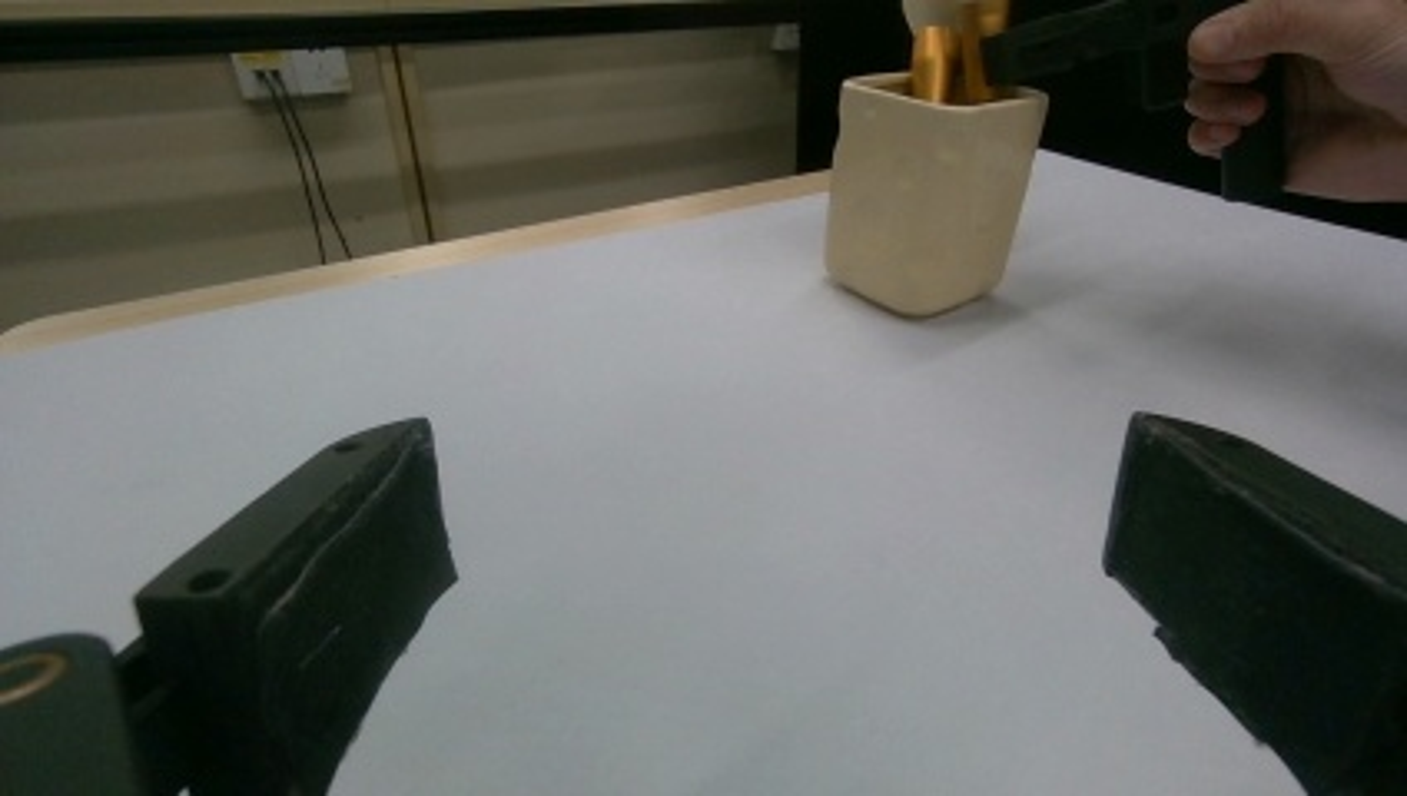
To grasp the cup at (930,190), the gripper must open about 3.8 inches.
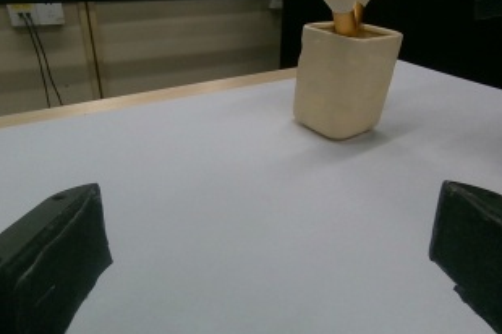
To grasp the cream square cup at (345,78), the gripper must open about 3.7 inches.
